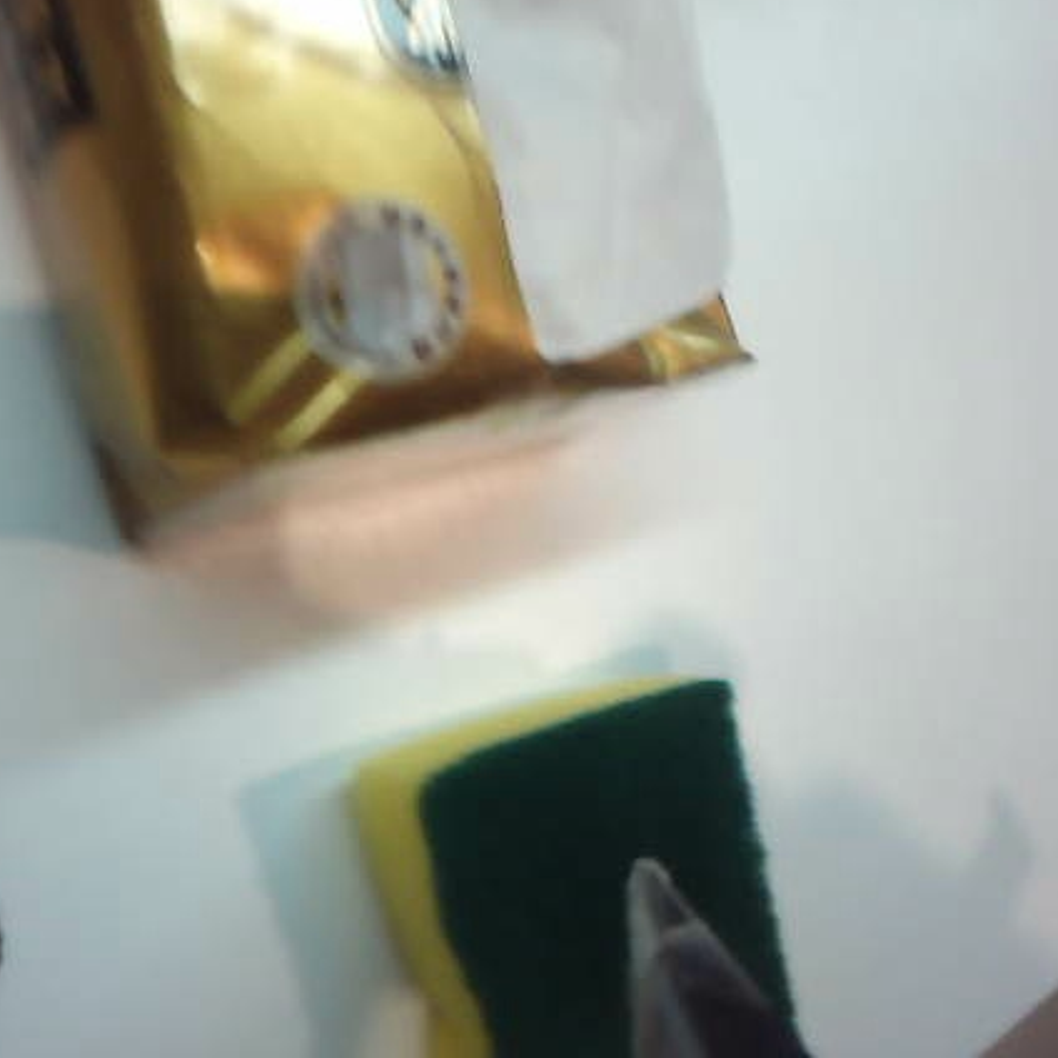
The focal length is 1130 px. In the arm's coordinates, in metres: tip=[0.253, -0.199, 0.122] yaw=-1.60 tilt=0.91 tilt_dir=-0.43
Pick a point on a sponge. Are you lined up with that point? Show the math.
Sponge: at (507, 822)
Spot straight below the gripper: (75, 864)
Gap right in the picture ~ 0.062 m
Gap up in the picture ~ 0.009 m
Picture right, in the arm's axes = (cos(yaw), sin(yaw)) = (cos(-1.60), sin(-1.60)) = (-0.029, -1.000)
Picture up, in the arm's axes = (-sin(yaw), cos(yaw)) = (1.000, -0.029)
Move = gap right * picture right + gap up * picture up = 0.062 * (-0.029, -1.000) + 0.009 * (1.000, -0.029) = (0.007, -0.062) m
New position = tip + move = (0.253, -0.199) + (0.007, -0.062) = (0.260, -0.261) m
Length of the move = sqrt(0.007**2 + (-0.062)**2) = 0.062 m
Lined up (within 0.02 m)? 0.062 >= 0.02, so no
